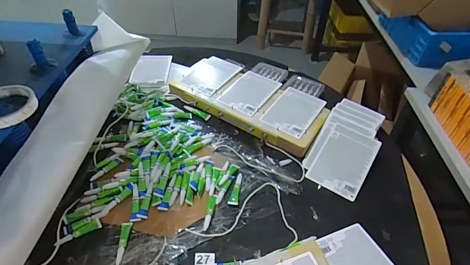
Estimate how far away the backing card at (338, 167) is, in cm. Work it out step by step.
Endpoints: (355, 132), (327, 189)
Physical span ≈ 14.7 cm
Span in pixels = sqrt((355 - 327)^2 + (189 - 132)^2) = 64 px
Focal length ≈ 310 px
Depth = focal length * physical span / span in pixels = 310 * 14.7 / 64 = 71.2 cm
